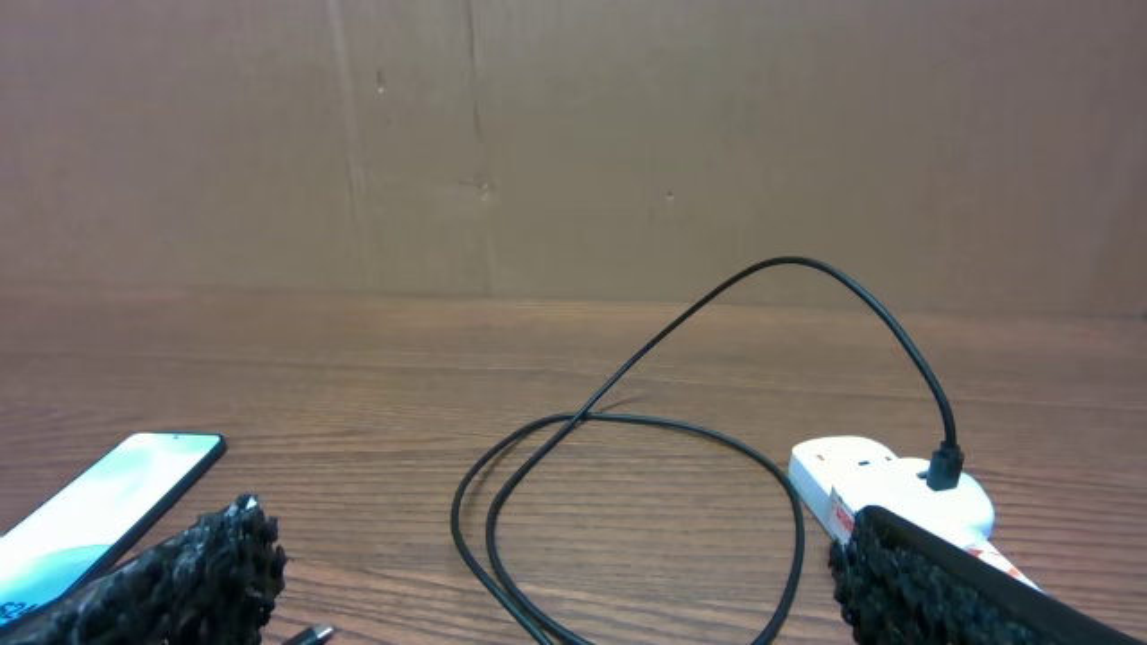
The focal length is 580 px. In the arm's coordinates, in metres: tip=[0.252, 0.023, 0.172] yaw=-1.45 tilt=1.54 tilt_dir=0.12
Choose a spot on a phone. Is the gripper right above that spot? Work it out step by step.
Phone: pixel (77, 534)
Where the gripper would land: below the image
Offset right in the image ≈ -0.288 m
Offset up in the image ≈ 0.171 m
Image right, in the arm's axes = (cos(yaw), sin(yaw)) = (cos(-1.45), sin(-1.45)) = (0.121, -0.993)
Image up, in the arm's axes = (-sin(yaw), cos(yaw)) = (0.993, 0.121)
Move = offset right · image right + offset up · image up = -0.288 · (0.121, -0.993) + 0.171 · (0.993, 0.121) = (0.135, 0.307) m
Goal = tip + move = (0.252, 0.023) + (0.135, 0.307) = (0.387, 0.330) m
Length of the move = √(0.135² + 0.307²) = 0.335 m
Lined up (within 0.02 m)? 0.335 ≥ 0.02, so no
